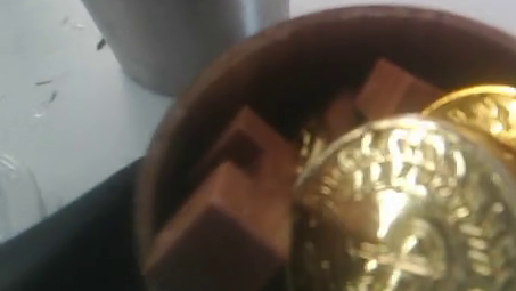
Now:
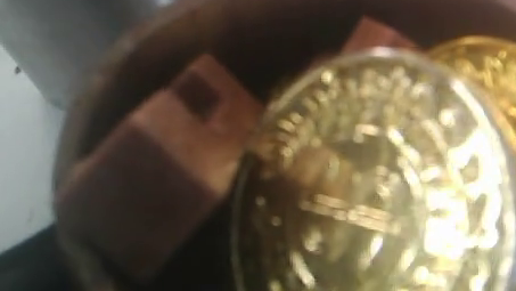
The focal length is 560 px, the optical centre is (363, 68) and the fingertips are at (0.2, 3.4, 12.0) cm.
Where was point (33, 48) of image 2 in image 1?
[128, 29]
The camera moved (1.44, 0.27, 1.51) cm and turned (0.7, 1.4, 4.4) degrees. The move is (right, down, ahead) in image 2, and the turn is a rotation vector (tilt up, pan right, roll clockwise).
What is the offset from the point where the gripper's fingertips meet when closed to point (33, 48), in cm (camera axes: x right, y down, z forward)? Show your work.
Match in image 1: (128, 29)
Lens distortion: small
With the camera's turn undone = (128, 29) rotated by (-0.7, -1.4, -4.4) degrees = (110, 54)
Shift in x = 110 - 33 = 77 px
Pixels from centre = 110 - 363 = -253 px
Depth = (focal length × move right - pixels from centre × move ahead) / shift = (560 × 1.44 - (-253) × 1.51) / 77 = (806.4 - (-382.03)) / 77 = 1188.43 / 77 = 15.4 cm
Right of the camera = (x - centre x) × depth / focal length = (33 - 363) × 15.4 / 560 = -9.1 cm
Down from the camera = (y - centre y) × depth / focal length = (48 - 68) × 15.4 / 560 = -0.6 cm
From the fingertips = (right, down, depth) - fingertips = (-9.1, -0.6, 15.4) - (0.2, 3.4, 12.0) = (-9.3, -4.0, 3.4) cm
Between the fingers? no
